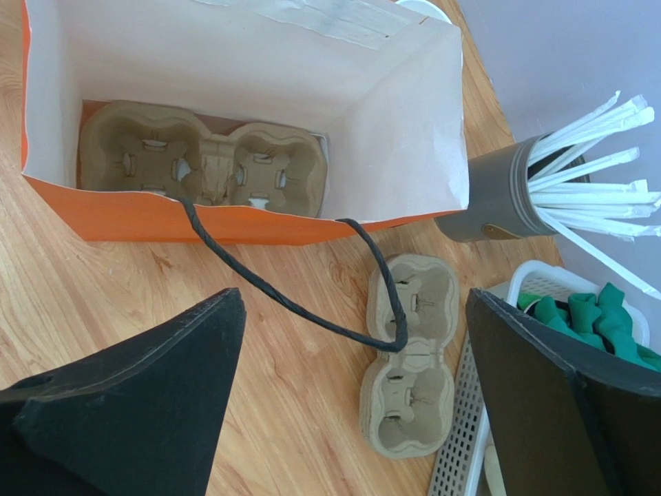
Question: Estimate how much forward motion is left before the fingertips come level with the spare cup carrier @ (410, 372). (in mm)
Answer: ~129 mm

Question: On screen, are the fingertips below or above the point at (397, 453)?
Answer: Above

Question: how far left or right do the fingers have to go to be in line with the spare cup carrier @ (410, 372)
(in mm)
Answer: Right: 59 mm

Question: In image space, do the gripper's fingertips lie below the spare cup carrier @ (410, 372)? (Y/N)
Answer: N

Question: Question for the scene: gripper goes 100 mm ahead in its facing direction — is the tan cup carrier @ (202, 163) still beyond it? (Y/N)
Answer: Y

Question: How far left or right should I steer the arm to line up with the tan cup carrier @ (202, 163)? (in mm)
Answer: Left: 139 mm

